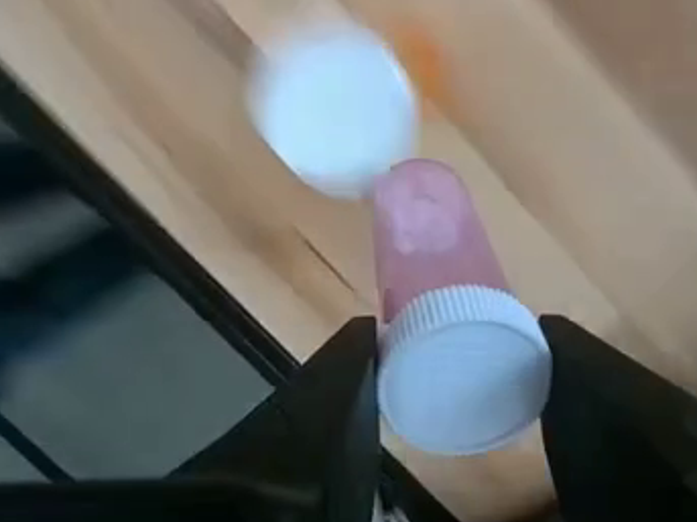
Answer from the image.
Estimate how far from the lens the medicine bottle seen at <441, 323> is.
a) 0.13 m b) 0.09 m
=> b
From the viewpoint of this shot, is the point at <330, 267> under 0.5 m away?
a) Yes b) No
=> a
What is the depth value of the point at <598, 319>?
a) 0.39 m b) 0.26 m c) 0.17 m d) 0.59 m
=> b
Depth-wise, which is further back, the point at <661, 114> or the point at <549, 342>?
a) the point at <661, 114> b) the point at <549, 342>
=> a
